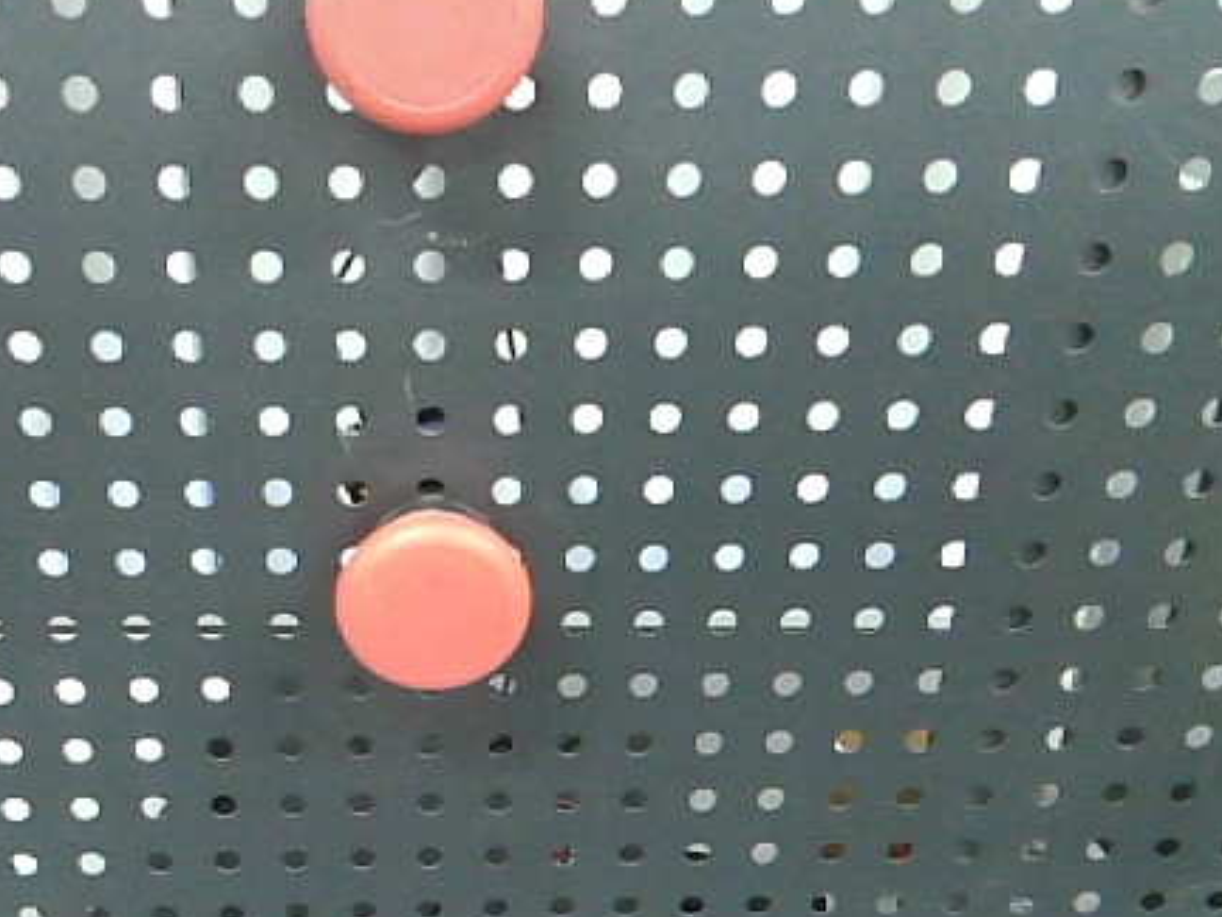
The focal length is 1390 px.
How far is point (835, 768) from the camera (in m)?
0.320
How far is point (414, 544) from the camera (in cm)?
26.8
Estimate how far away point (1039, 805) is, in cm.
32.6
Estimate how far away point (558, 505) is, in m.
0.288
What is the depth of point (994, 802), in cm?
32.5
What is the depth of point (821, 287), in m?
0.269
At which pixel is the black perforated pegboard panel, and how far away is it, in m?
(711, 632), 0.300 m
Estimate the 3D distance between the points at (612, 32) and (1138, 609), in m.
0.169
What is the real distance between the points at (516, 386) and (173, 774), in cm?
11.8
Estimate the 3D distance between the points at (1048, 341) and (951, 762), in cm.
10.0
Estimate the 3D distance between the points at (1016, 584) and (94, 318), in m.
0.200
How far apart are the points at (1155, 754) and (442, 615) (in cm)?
17.4
